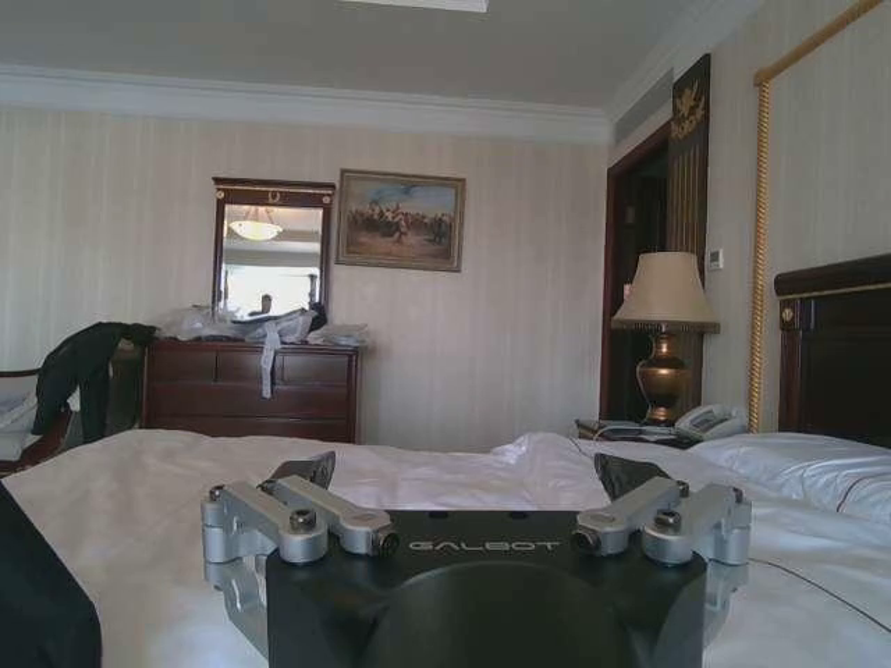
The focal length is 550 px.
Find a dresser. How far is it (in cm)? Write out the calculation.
Position in the image: (202, 386)
Edges: (143, 385), (356, 394)
Apparent span = √((356 − 143)² + (394 − 385)²) = 213 px
Real span ≈ 115.9 cm
Distance = focal length × real span / apparent span = 550 × 115.9 / 213 = 299.3 cm
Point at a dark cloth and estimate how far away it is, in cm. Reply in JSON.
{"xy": [78, 361], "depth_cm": 259.2}
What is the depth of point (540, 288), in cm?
365.0
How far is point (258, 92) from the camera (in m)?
3.49
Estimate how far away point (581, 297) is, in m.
3.67
